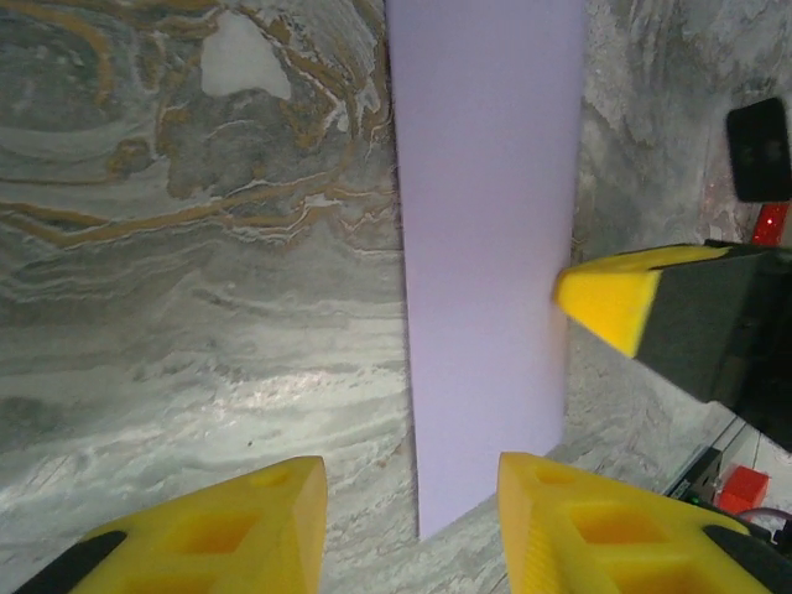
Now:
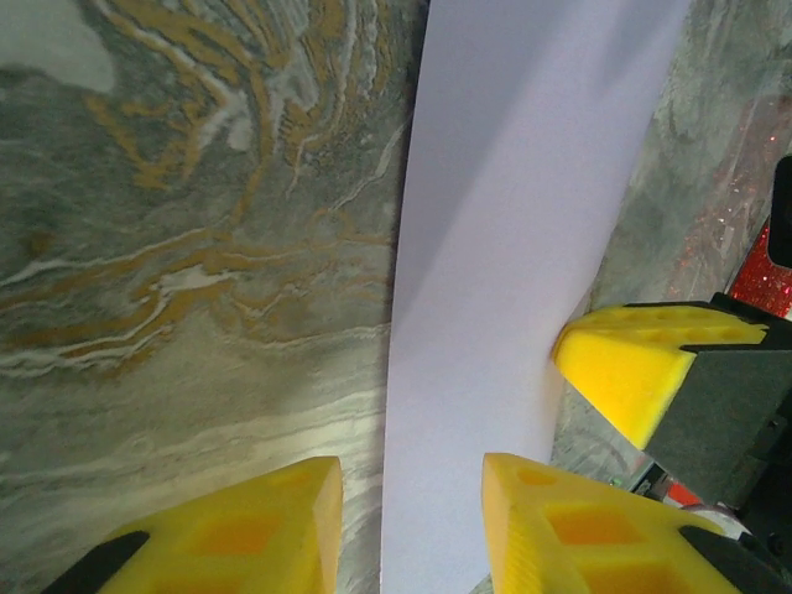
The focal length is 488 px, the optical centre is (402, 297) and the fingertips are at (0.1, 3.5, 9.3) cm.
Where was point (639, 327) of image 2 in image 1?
[622, 263]
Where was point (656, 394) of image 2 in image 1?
[635, 308]
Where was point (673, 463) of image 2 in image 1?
[662, 365]
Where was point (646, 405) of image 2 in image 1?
[629, 318]
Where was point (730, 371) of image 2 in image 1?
[694, 282]
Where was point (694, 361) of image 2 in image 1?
[661, 277]
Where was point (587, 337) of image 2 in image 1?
[578, 276]
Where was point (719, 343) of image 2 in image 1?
[683, 262]
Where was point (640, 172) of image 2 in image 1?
[607, 167]
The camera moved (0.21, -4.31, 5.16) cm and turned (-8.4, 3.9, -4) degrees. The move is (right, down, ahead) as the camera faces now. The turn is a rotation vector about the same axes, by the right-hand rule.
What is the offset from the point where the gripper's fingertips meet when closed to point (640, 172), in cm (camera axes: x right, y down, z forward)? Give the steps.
In image 1: (607, 167)
Lens distortion: small
With the camera's turn undone = (607, 167) rotated by (8.4, -3.9, 4) degrees = (589, 106)
Shift in y = 106 - 172 = -66 px
Pixels from centre = 106 - 297 = -191 px
Depth = (focal length · move down - pixels from centre · move ahead) / shift = (488 · (-4.31) - (-191) · 5.16) / (-66) = (-2103.28 - (-985.56)) / (-66) = -1117.72 / (-66) = 16.9 cm
Right of the camera = (x - centre x) · depth / focal length = (640 - 402) · 16.9 / 488 = 8.2 cm
Down from the camera = (y - centre y) · depth / focal length = (172 - 297) · 16.9 / 488 = -4.3 cm
Offset = (right, down, depth) - fingertips = (8.2, -4.3, 16.9) - (0.1, 3.5, 9.3) = (8.1, -7.8, 7.6) cm
Would the fingertips close on that exact spot? no
